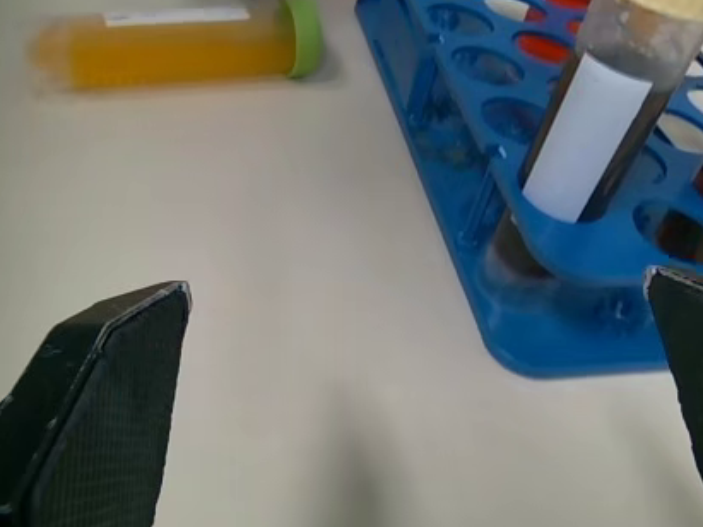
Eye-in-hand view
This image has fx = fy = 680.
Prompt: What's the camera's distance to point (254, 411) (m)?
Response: Depth: 0.173 m.

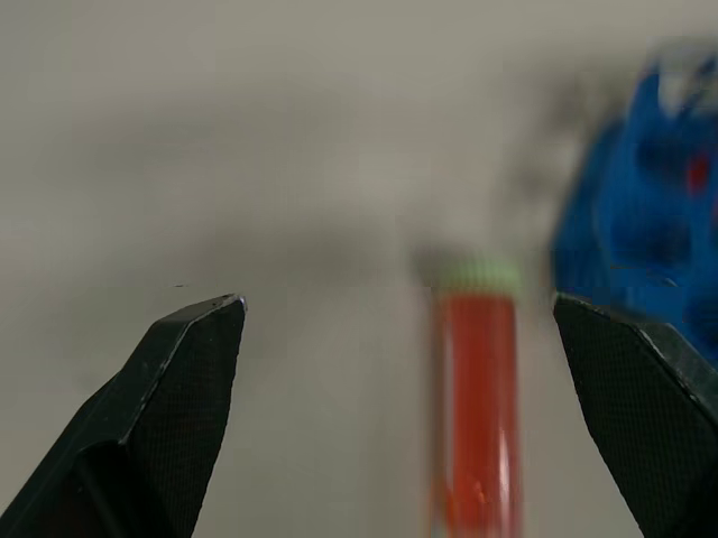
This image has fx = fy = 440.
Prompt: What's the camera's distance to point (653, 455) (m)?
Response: Depth: 0.067 m.

